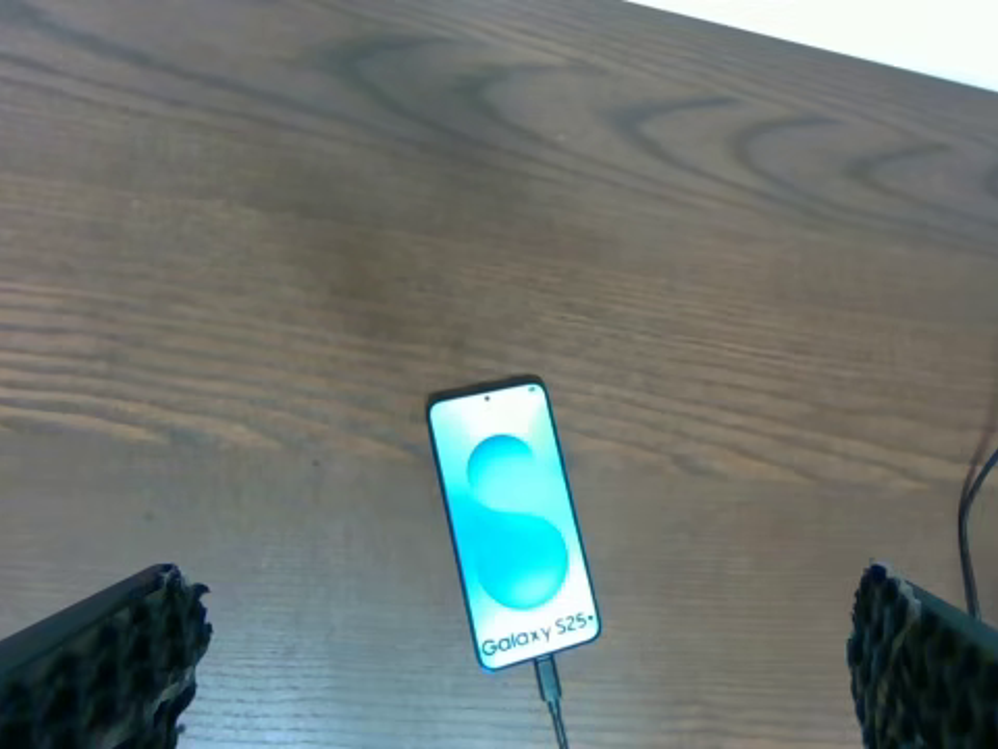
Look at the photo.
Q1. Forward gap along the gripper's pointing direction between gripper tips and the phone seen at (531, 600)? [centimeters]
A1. 22.2 cm.

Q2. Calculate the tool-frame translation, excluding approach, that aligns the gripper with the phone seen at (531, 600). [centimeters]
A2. Left by 0.1 cm, down by 21.5 cm.

